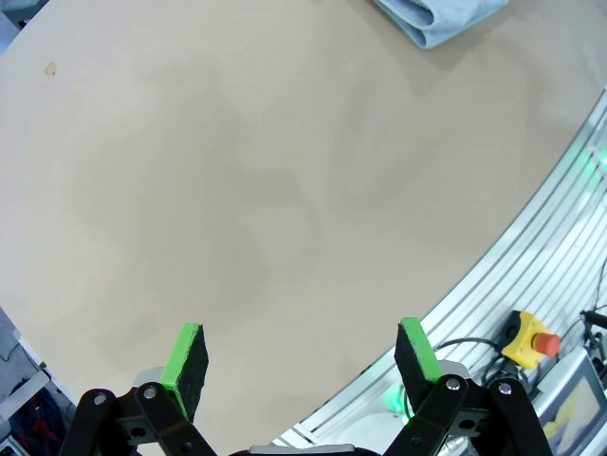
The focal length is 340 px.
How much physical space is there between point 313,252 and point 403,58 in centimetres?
22.6

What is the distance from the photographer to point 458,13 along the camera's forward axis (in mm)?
293

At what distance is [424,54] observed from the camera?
1.069 feet

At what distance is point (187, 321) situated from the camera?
32.8 centimetres

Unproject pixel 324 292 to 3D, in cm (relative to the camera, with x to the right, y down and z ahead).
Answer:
(2.3, 5.8, 33.9)

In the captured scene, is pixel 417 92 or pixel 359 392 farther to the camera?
pixel 359 392

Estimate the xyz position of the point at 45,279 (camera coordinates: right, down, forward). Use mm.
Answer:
(-289, 52, 310)

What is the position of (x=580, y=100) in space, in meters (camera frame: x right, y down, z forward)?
(0.401, -0.192, 0.351)

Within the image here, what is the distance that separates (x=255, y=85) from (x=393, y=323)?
0.280 meters

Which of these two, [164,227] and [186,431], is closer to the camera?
[186,431]

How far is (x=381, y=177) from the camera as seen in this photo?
0.334m

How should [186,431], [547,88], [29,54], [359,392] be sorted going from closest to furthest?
[186,431] < [29,54] < [547,88] < [359,392]

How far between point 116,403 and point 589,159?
79.2cm

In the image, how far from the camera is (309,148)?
32.5 centimetres

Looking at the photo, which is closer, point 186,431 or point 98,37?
point 186,431

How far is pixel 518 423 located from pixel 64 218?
398 mm

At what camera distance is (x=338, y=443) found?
1.605ft

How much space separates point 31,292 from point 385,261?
40.2 cm

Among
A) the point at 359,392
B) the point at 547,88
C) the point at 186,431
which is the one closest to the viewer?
the point at 186,431

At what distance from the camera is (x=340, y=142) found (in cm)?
32.7

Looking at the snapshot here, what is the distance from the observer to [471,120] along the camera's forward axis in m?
0.337

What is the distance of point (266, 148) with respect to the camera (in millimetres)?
321

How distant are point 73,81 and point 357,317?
0.402 m
